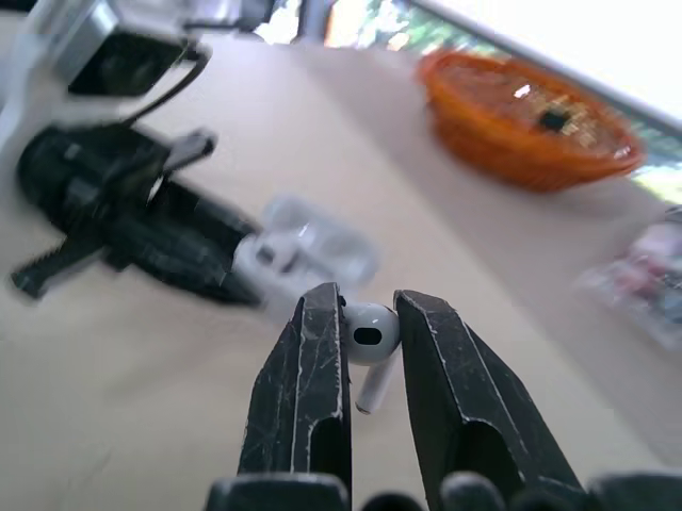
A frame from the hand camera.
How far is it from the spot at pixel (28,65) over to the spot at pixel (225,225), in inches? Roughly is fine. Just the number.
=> 4
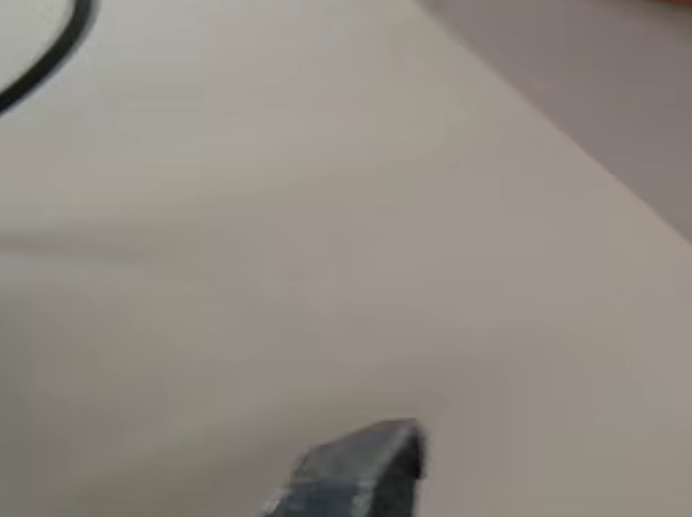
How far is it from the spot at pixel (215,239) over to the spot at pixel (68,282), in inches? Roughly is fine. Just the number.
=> 2
